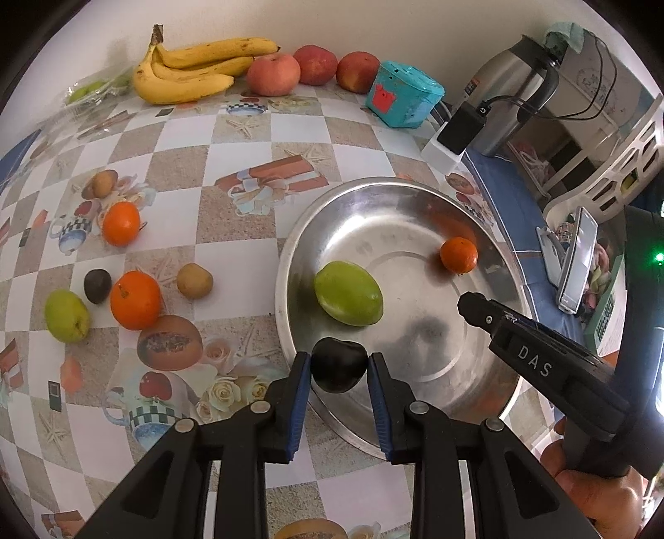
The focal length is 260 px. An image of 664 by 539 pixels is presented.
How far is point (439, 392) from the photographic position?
0.186 meters

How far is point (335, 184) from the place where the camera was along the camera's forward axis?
229 mm

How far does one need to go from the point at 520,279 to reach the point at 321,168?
27.0 cm

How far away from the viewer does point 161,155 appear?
190 millimetres

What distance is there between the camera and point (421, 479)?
0.047m

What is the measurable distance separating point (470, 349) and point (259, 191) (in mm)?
238

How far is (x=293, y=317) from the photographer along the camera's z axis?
0.496 feet

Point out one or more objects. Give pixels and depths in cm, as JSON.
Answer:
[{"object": "steel bowl", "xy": [291, 249], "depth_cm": 16.0}, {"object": "dark plum", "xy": [338, 364], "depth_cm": 11.3}]

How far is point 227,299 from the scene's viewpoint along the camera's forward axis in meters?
0.169

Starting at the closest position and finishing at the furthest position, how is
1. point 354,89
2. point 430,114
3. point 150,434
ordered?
point 150,434 → point 354,89 → point 430,114

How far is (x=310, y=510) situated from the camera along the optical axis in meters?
0.128

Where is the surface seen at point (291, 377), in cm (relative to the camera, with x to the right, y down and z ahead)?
(-1.7, 3.3, 9.4)

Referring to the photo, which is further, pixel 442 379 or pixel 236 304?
pixel 442 379

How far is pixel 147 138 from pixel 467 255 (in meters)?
0.363

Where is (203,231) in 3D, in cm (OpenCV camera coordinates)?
(-10.6, -4.8, 18.0)

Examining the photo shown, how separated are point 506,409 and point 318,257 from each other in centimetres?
20.0

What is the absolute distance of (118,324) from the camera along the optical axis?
0.137 m

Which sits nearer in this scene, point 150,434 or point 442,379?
point 150,434
